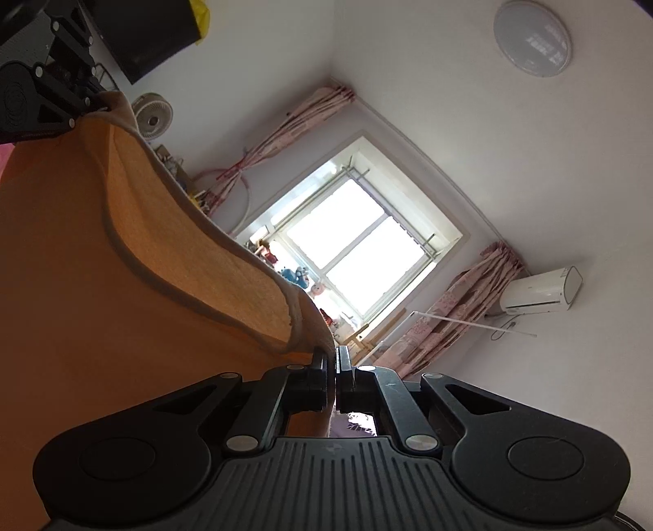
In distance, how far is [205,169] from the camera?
2587mm

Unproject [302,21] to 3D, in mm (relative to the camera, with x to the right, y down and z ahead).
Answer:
(-246, -2078, 1760)

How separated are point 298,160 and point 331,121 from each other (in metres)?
0.57

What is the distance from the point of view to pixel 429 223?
3.12m

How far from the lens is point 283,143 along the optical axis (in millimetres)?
2624

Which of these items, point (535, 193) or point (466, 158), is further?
point (466, 158)

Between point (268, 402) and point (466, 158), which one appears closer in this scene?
point (268, 402)

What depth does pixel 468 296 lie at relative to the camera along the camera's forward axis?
8.134 ft

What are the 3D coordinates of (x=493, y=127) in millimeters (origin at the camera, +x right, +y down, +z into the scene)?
(1190, -1145, 1828)

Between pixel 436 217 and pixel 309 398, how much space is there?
310.6 centimetres

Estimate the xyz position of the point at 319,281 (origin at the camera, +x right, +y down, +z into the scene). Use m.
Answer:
(-0.149, -0.005, 3.319)

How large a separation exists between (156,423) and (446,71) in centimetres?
247.2

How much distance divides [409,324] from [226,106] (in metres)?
2.38

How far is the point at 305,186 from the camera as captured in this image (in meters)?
2.92

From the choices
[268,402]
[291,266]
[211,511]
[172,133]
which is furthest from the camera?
[291,266]

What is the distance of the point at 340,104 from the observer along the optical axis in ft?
8.76

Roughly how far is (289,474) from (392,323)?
8.505 ft

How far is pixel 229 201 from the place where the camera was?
101.82 inches

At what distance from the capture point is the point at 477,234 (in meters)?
2.73

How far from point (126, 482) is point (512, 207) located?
2824 millimetres

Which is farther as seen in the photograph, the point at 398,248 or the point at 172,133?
the point at 398,248

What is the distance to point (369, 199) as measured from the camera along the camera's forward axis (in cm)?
345.8

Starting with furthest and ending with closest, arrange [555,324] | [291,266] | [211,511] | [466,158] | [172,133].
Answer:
[291,266], [466,158], [172,133], [555,324], [211,511]
